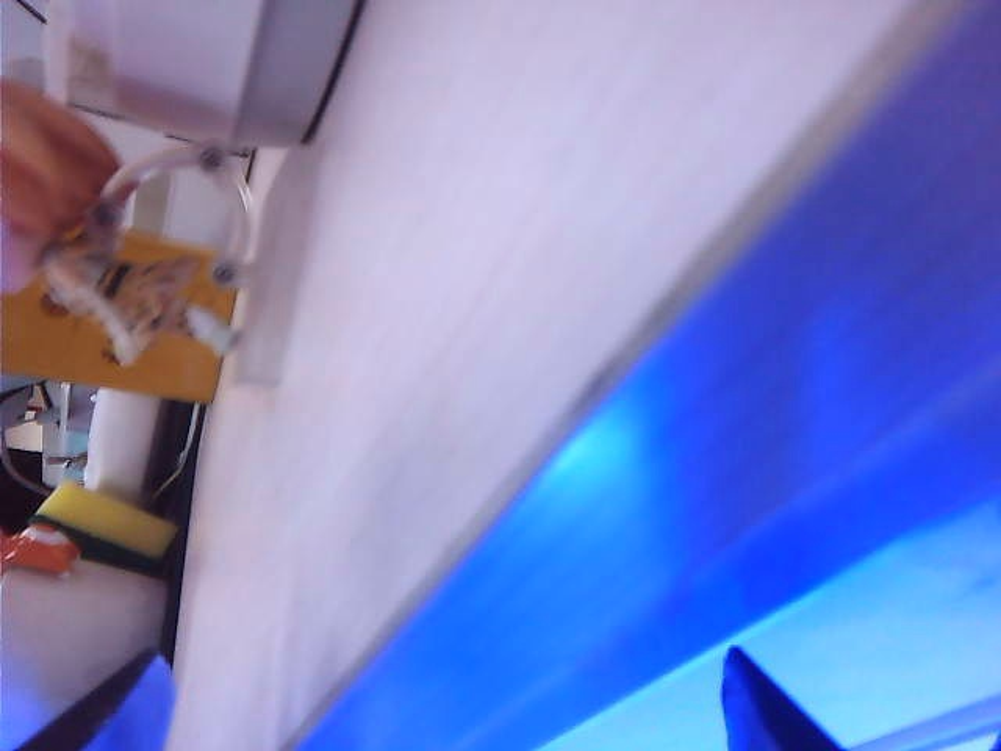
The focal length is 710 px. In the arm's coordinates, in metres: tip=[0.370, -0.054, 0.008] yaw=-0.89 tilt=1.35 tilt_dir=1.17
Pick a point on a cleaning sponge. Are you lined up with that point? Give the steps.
Cleaning sponge: at (116, 532)
Going straight down, the gripper lands at: (442, 650)
Error right in the picture ~ -0.354 m
Error up in the picture ~ 0.091 m
Picture right, in the arm's axes = (cos(yaw), sin(yaw)) = (cos(-0.89), sin(-0.89)) = (0.629, -0.777)
Picture up, in the arm's axes = (-sin(yaw), cos(yaw)) = (0.777, 0.629)
Move = error right * picture right + error up * picture up = -0.354 * (0.629, -0.777) + 0.091 * (0.777, 0.629) = (-0.152, 0.332) m
Target = tip + move = (0.370, -0.054) + (-0.152, 0.332) = (0.218, 0.278) m
Distance to move = sqrt((-0.152)**2 + 0.332**2) = 0.365 m
Lined up (within 0.02 m)? 0.365 >= 0.02, so no
